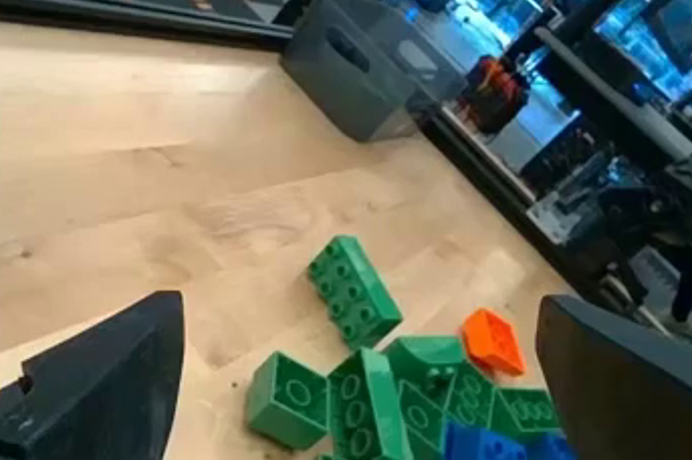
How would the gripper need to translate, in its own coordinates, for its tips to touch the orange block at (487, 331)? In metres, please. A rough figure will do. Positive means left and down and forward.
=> (-0.13, 0.19, 0.32)
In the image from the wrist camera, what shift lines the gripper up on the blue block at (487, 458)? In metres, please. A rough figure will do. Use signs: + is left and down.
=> (-0.08, 0.17)
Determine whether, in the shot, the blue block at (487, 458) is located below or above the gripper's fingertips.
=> below
